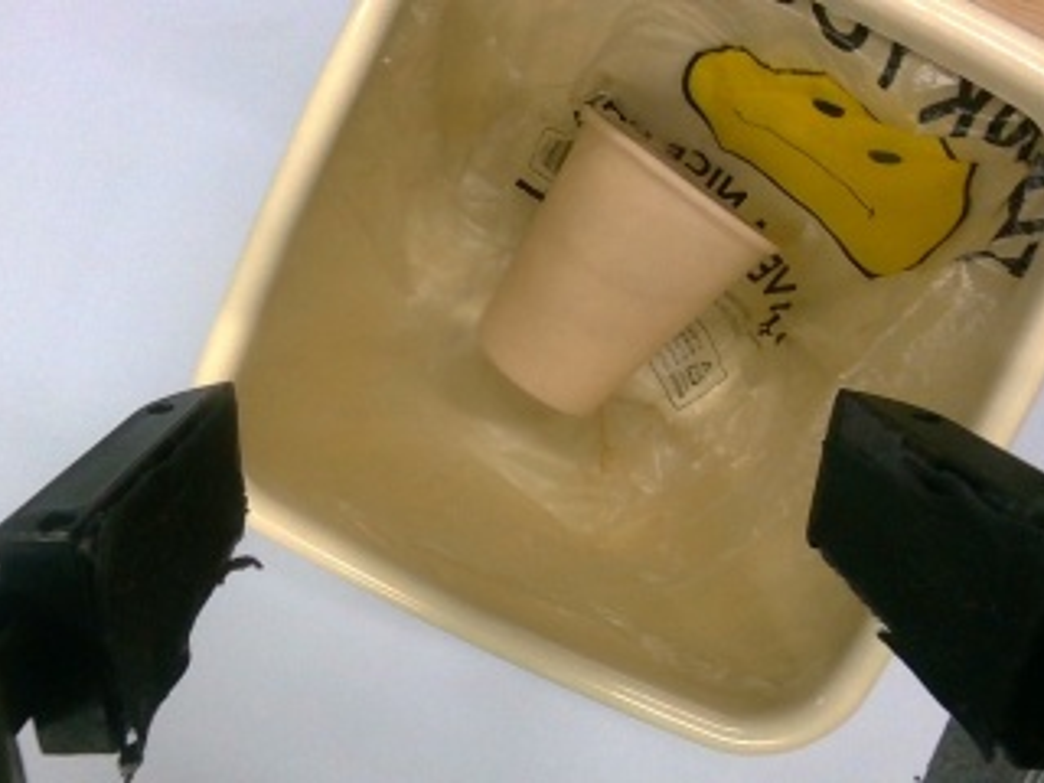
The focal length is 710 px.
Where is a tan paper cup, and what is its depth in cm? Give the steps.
Pixel: (637, 249)
Edge pixels: (522, 388), (681, 180)
Size in pixels = √((681 − 522)² + (388 − 180)²) = 262 px
Physical size ≈ 8.2 cm
Depth = focal length × physical size / size in pixels = 710 × 8.2 / 262 = 22.2 cm
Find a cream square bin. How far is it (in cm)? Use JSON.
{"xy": [983, 44], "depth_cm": 13.8}
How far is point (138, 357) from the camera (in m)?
0.297
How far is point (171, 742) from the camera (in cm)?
30.3
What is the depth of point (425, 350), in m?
0.284
